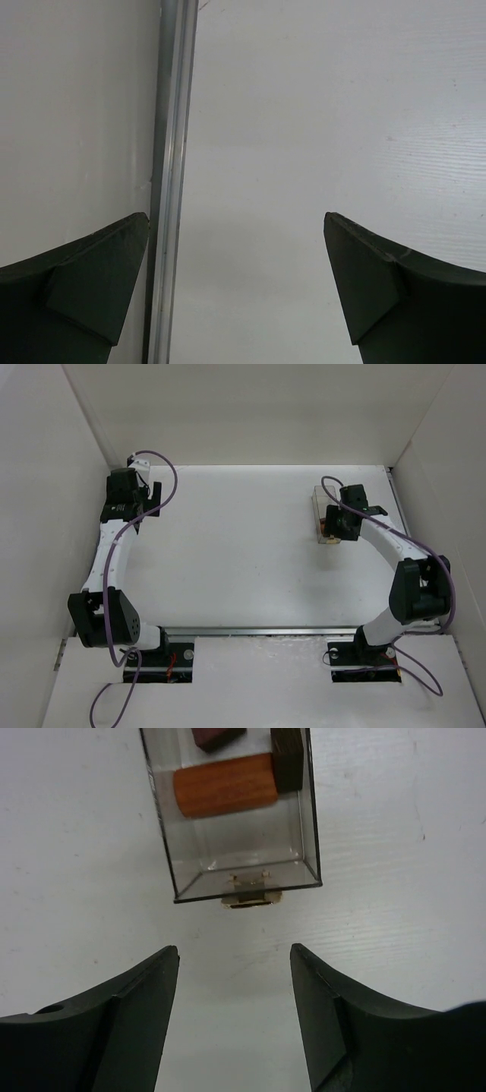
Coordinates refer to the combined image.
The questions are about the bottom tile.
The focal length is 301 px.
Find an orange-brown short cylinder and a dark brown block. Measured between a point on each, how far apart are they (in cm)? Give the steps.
Orange-brown short cylinder: pixel (224, 795), depth ≈ 17.9 cm
Dark brown block: pixel (287, 758), depth ≈ 16.0 cm
Offset in the image plane ≈ 3.7 cm
Depth offset = 17.9 − 16.0 = 1.9 cm
Straight-line distance = √(offset in the image plane² + depth offset²) = √(3.7² + 1.9²) = 4.2 cm
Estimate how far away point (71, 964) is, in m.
0.257
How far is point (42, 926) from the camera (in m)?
0.247
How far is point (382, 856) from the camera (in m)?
0.209
